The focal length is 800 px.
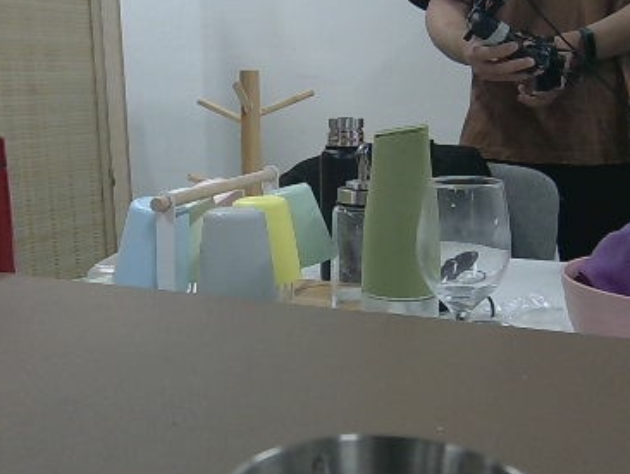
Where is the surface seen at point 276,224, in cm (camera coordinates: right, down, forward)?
(-3.8, -1.2, 78.2)

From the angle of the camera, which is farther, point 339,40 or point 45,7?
point 339,40

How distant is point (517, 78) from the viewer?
4.571 feet

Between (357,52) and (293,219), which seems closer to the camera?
(293,219)

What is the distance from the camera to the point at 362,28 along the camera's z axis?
2510mm

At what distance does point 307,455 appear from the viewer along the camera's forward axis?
13.3cm

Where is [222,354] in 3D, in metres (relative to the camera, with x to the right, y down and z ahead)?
(-0.060, 0.076, 0.519)

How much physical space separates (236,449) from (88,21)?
1.70 metres

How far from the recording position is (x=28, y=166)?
5.788ft

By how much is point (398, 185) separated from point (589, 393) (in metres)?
0.29

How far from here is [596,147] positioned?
147.3 centimetres

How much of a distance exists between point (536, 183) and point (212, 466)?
1.07 metres

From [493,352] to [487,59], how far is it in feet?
3.16

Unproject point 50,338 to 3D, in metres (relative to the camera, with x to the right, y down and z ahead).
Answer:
(-0.182, 0.070, 0.551)

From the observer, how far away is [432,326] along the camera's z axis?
0.57 m

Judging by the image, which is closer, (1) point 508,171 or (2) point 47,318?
(2) point 47,318

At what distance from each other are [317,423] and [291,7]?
2.32 m

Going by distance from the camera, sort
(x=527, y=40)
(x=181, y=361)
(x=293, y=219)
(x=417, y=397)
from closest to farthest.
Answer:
1. (x=417, y=397)
2. (x=181, y=361)
3. (x=293, y=219)
4. (x=527, y=40)

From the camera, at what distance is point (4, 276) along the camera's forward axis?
2.391 ft

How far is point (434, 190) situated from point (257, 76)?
42.2 centimetres

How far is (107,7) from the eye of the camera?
6.590 ft

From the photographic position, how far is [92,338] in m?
0.55

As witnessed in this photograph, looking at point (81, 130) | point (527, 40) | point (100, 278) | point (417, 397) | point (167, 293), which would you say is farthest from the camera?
point (81, 130)
